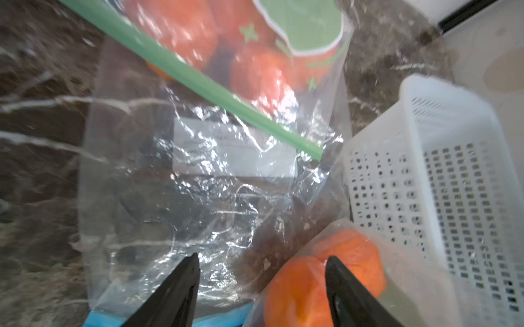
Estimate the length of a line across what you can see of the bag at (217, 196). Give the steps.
True size ~ 27.0 cm
Edge pixels: (80, 173), (340, 217)
Size in the image = sqrt((340 - 80)**2 + (217 - 173)**2) = 264 px
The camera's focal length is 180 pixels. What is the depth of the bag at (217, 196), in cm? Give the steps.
Depth = focal length * true size / size in the image = 180 * 27.0 / 264 = 18.4 cm
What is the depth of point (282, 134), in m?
0.151
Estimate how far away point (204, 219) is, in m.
0.169
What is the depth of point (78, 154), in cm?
13.8
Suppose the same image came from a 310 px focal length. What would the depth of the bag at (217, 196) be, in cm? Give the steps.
Depth = focal length * true size / size in the image = 310 * 27.0 / 264 = 31.7 cm
